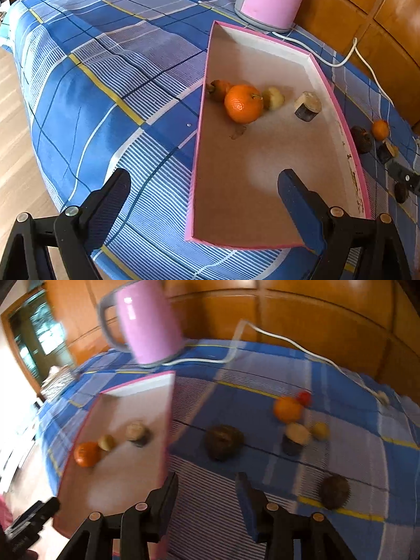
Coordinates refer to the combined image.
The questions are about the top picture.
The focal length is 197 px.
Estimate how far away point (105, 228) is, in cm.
7.0
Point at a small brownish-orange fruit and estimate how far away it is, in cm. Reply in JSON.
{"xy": [220, 90], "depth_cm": 20.1}
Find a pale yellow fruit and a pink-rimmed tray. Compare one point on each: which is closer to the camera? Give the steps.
Pale yellow fruit: pixel (273, 98), depth ≈ 20.2 cm
Pink-rimmed tray: pixel (269, 163), depth ≈ 17.6 cm
Depths: 17.6 < 20.2
Closer to the camera: pink-rimmed tray
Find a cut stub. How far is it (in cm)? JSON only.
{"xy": [308, 106], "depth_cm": 21.1}
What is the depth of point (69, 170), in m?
0.183
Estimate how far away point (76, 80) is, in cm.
19.2
